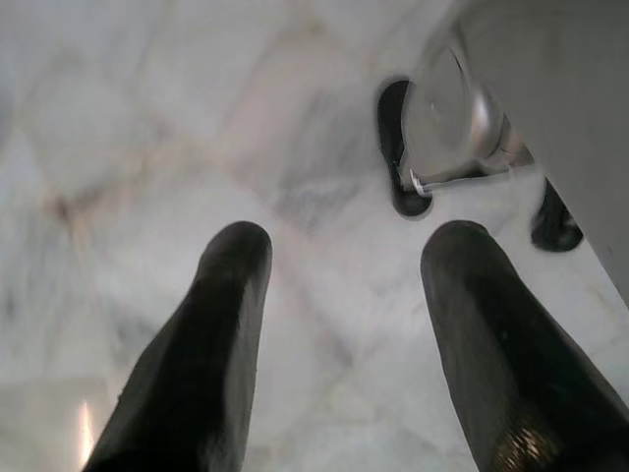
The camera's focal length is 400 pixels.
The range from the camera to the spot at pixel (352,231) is 58.2 cm.
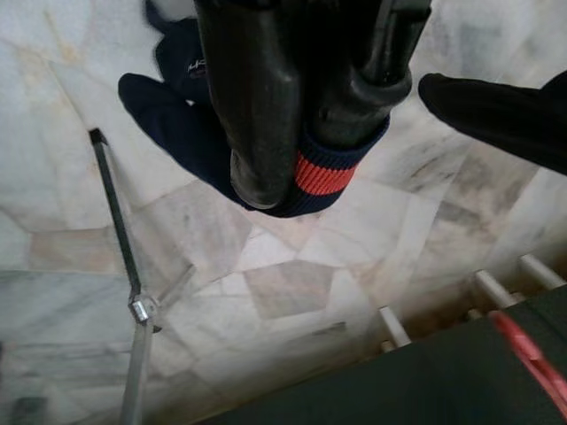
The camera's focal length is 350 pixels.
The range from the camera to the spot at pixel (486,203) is 109.9 cm.
